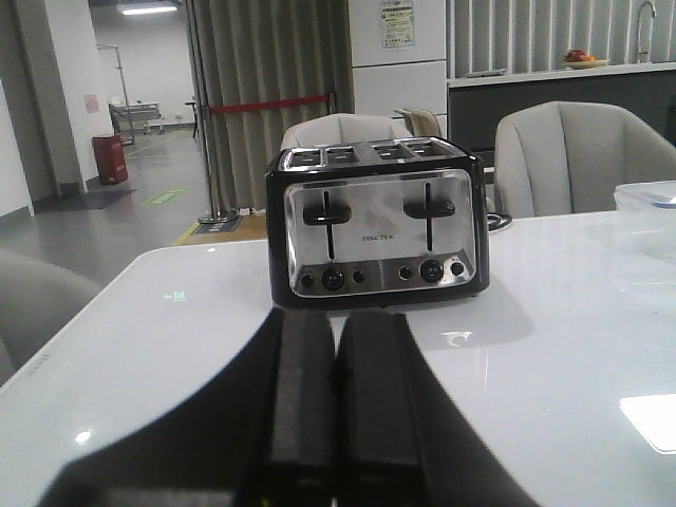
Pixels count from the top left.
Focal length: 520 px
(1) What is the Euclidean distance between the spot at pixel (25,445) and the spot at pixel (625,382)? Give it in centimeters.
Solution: About 50.8 centimetres
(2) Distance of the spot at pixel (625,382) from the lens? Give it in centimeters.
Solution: About 44.9 centimetres
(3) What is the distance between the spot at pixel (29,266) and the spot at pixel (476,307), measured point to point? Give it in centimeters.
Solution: About 60.4 centimetres
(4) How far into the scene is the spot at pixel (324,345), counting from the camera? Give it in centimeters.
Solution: About 10.4 centimetres
